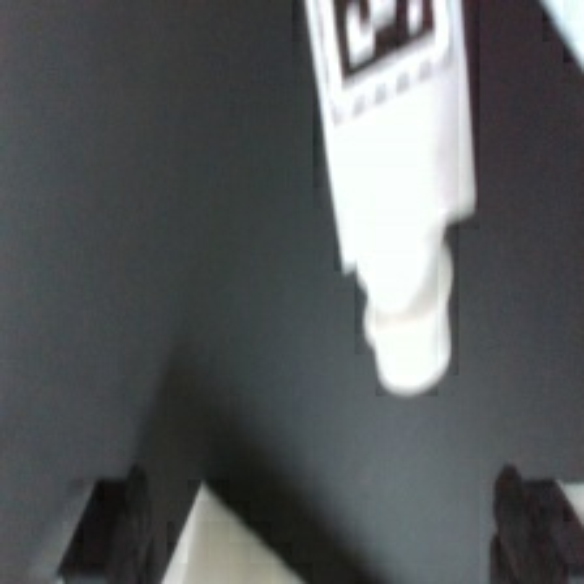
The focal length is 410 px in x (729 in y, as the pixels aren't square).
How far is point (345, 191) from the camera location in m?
0.09

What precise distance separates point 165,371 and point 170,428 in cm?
1.3

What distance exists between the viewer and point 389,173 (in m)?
0.09

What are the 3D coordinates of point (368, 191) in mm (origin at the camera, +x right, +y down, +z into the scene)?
(16, -12, 93)

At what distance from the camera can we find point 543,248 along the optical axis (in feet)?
0.41

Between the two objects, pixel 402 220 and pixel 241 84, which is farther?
pixel 241 84

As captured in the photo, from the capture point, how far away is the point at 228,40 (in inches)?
4.57

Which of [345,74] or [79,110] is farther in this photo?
[79,110]

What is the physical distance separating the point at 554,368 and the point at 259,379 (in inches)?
3.77

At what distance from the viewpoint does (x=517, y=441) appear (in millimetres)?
140

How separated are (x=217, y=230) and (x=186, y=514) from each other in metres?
0.06

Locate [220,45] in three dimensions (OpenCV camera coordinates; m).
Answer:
(-0.021, -0.038, 0.116)

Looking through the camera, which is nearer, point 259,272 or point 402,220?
point 402,220

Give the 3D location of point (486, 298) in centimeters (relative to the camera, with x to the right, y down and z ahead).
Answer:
(5.9, 0.2, 12.9)

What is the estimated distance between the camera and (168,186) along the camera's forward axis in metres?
0.12

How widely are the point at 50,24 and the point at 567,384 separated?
0.17 m

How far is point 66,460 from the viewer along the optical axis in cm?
14.7

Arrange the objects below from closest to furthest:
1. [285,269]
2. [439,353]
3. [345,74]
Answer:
1. [345,74]
2. [439,353]
3. [285,269]

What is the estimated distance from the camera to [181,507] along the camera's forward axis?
15.0cm

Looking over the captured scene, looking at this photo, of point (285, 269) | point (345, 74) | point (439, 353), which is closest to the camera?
point (345, 74)

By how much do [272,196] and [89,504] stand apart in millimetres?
70

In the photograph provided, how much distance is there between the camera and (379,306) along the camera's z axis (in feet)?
0.35

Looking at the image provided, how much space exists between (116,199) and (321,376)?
0.07m
